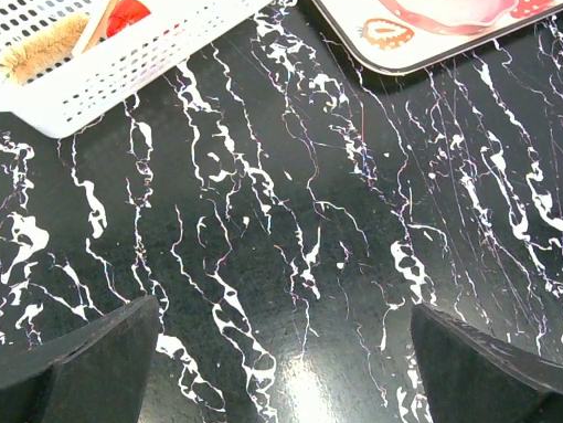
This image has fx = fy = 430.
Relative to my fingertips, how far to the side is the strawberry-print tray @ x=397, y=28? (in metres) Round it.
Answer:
0.11 metres to the right
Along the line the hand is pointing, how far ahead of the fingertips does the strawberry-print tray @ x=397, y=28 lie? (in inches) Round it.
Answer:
~16 inches
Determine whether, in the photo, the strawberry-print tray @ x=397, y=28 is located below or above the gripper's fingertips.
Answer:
above
